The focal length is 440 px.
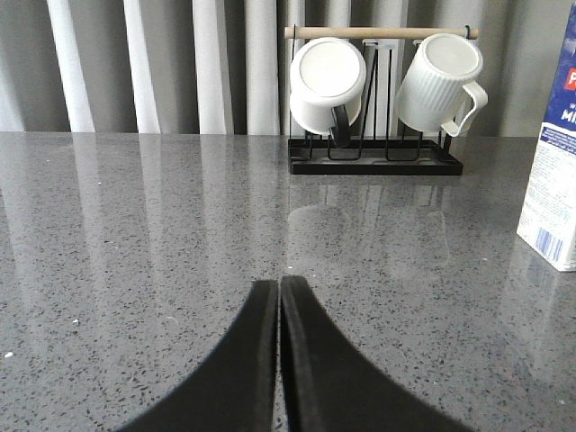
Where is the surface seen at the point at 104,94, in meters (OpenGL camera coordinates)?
(-0.312, 0.177, -0.760)

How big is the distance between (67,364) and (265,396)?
23.7 centimetres

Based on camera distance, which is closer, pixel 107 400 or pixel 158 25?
pixel 107 400

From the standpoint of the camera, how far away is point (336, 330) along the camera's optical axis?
8.6 centimetres

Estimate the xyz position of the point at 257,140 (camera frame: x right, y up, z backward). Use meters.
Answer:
(-0.050, 0.094, -0.729)

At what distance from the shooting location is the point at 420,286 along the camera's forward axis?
0.333 metres

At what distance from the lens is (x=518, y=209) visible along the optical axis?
473 mm

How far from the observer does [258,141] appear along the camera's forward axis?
72.3cm

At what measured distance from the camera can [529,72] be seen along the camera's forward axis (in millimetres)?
739

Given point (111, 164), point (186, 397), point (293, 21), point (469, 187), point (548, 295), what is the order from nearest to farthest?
point (186, 397) < point (548, 295) < point (469, 187) < point (111, 164) < point (293, 21)

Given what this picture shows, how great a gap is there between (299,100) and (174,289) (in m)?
0.282

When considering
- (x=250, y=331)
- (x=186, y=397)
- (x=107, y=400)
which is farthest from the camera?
(x=107, y=400)

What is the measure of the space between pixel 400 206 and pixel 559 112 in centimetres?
17.0

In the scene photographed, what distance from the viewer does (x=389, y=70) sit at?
0.565 m

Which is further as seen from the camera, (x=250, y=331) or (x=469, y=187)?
(x=469, y=187)

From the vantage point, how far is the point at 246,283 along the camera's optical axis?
33.5 cm

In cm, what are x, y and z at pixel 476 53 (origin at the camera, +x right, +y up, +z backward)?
(21.5, 16.4, -50.9)

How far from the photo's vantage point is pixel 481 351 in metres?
0.269

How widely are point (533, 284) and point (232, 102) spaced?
1.839 ft

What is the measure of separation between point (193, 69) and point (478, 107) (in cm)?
48.0

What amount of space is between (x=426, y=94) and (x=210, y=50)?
36.1 cm

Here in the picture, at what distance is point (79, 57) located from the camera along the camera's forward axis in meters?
0.717

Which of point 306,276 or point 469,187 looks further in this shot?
point 469,187
